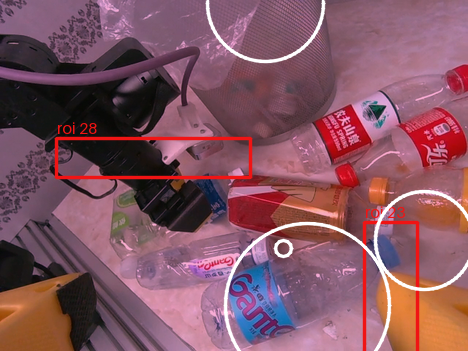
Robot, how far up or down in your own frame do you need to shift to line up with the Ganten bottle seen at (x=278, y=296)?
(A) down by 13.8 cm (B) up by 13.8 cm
(A)

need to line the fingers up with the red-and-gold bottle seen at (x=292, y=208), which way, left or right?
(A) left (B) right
(B)

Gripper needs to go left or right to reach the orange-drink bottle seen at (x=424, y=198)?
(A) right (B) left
(A)

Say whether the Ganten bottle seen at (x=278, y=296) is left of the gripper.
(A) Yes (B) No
(B)

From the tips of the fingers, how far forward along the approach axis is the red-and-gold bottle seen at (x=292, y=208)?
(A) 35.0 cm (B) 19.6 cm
(B)

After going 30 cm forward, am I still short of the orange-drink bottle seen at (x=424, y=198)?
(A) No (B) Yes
(A)

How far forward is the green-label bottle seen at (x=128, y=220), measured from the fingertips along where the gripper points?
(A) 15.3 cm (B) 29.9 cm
(B)

